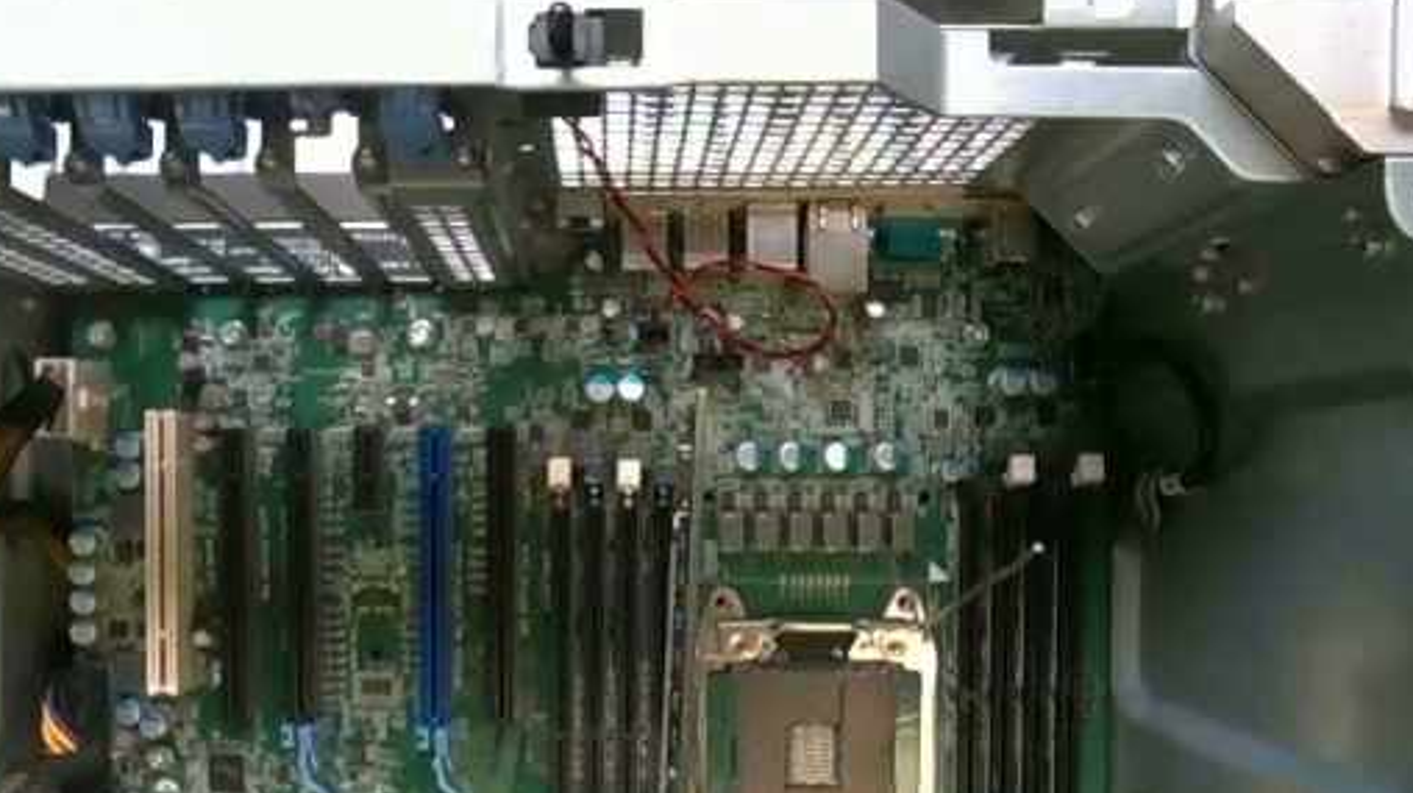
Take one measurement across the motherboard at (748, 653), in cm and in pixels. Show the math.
True size ≈ 30.7 cm
Opposite edges: (112, 705), (1104, 625)
Size in the image = √((1104 - 112)² + (705 - 625)²) = 995 px
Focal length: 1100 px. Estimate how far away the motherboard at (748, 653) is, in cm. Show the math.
Depth = focal length · true size / size in the image = 1100 · 30.7 / 995 = 33.9 cm
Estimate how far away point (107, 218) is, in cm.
25.9
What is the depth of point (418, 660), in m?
0.337
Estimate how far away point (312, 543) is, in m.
0.335
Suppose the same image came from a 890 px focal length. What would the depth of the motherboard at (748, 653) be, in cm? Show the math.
Depth = focal length · true size / size in the image = 890 · 30.7 / 995 = 27.5 cm
